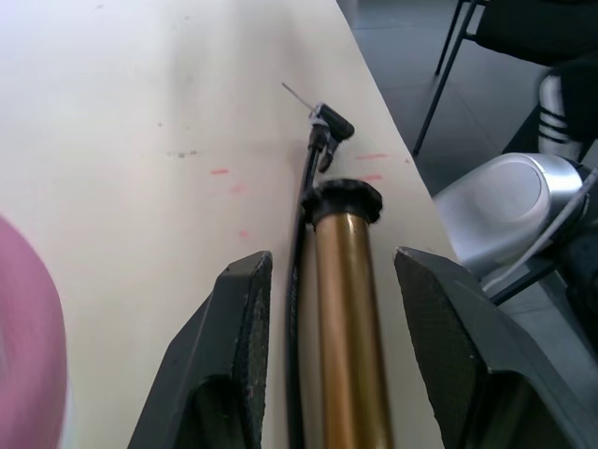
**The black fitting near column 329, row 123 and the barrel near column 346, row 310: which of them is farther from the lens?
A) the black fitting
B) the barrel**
A) the black fitting

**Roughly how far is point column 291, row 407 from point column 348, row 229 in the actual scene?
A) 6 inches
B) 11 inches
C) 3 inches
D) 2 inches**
C) 3 inches

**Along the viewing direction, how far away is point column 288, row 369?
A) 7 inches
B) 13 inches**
A) 7 inches

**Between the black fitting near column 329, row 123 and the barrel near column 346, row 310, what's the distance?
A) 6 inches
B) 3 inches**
A) 6 inches

